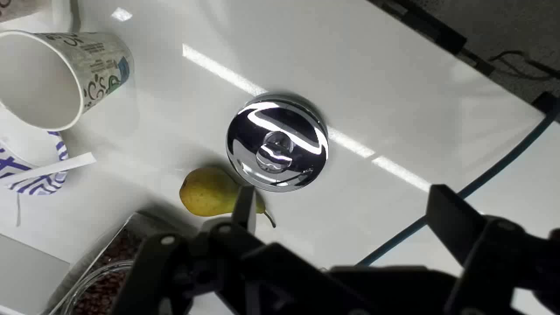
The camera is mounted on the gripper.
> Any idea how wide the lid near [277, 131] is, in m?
0.124 metres.
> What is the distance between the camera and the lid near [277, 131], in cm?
38.4 centimetres.
